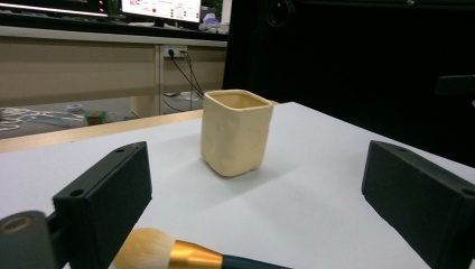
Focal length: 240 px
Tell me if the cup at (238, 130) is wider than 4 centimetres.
Yep.

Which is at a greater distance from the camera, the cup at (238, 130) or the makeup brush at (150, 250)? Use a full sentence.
Of the two, the cup at (238, 130) and the makeup brush at (150, 250), the farther is the cup.

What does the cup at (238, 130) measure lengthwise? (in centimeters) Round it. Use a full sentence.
The object referred to as the cup at (238, 130) is roughly 14 centimetres long.

